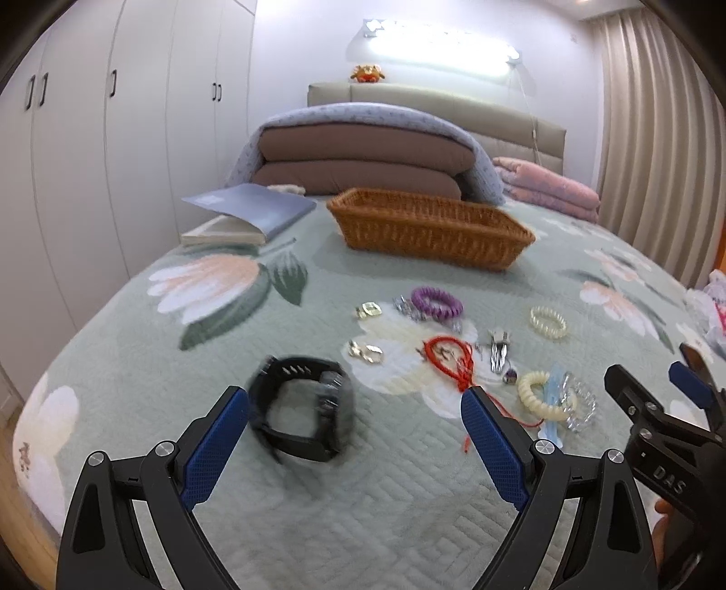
[request] What's the distance to pixel x=395, y=365 from the camera position?
[reply] ~20.2 cm
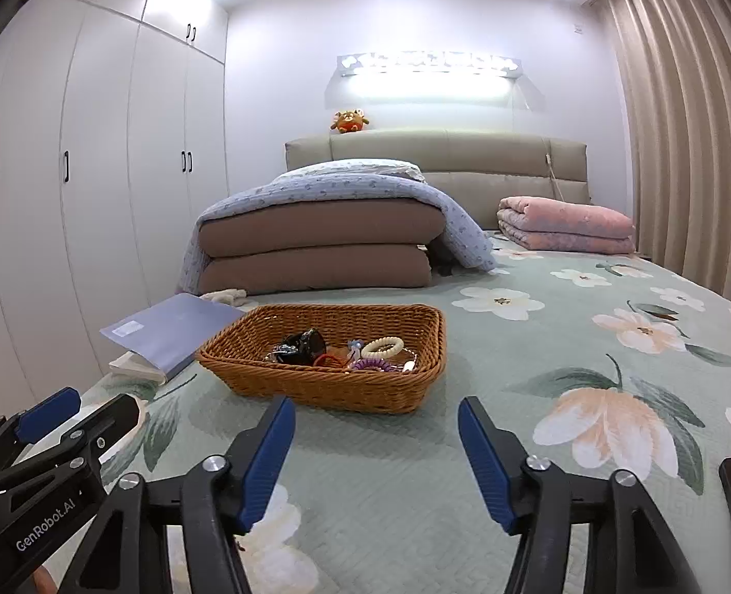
[request] What's the distance to pixel x=605, y=473 from the camera position?
[reply] ~18.3 cm
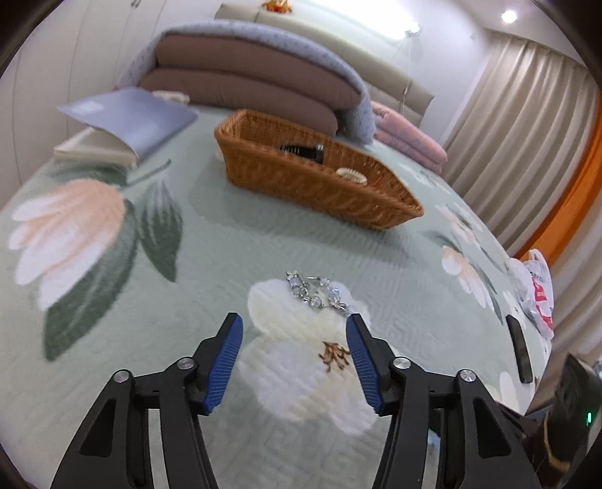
[request] What's the distance to pixel x=301, y=447 from the camera position?
[reply] ~10.6 cm
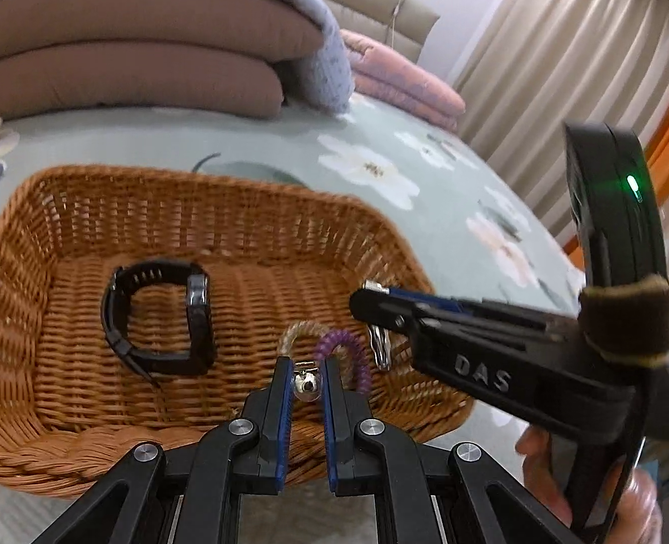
[request] What's the distance to pixel x=432, y=195 from the camera position?
[reply] ~54.3 cm
